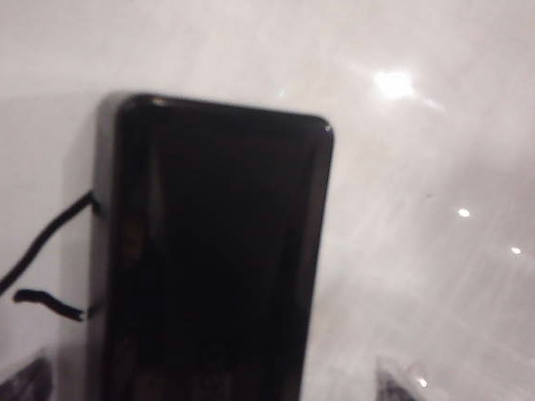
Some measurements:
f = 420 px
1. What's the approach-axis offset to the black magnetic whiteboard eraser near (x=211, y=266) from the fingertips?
approx. 21 millimeters
